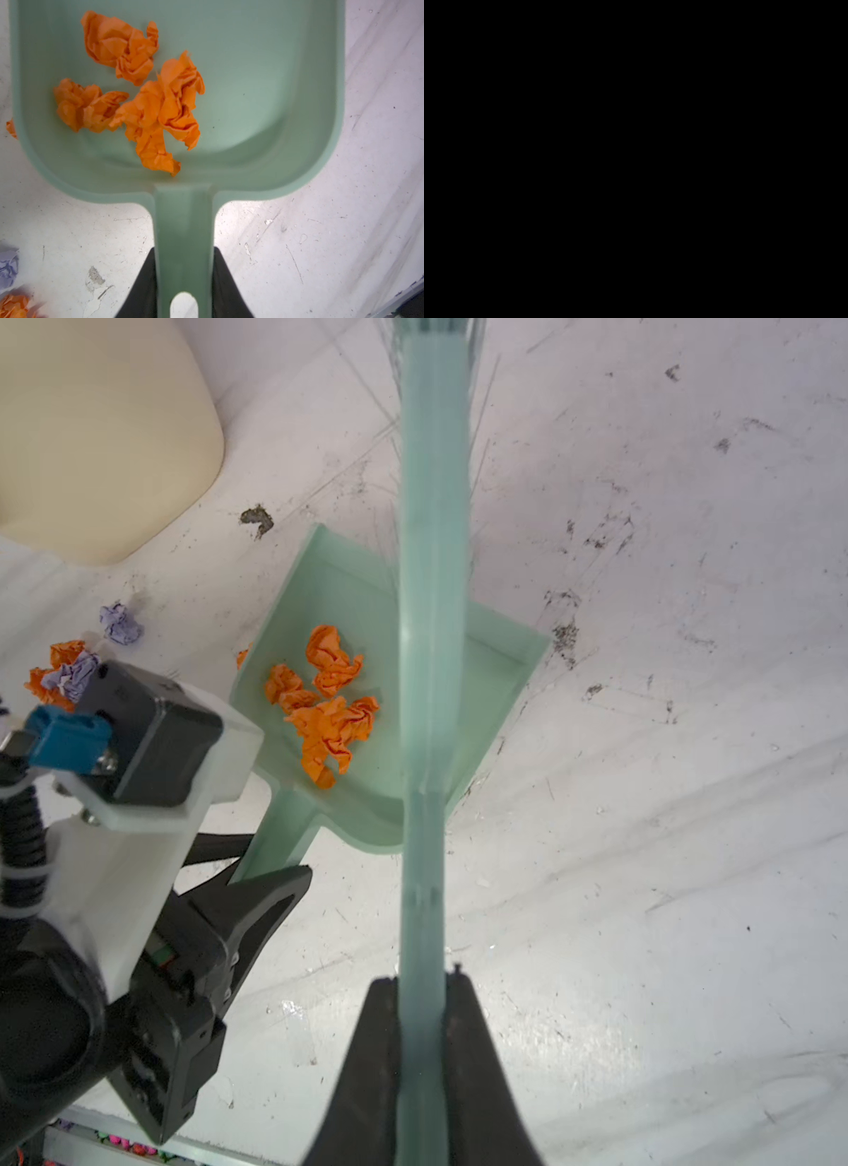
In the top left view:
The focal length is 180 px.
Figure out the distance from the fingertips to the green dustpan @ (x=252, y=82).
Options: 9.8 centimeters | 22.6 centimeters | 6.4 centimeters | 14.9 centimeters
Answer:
9.8 centimeters
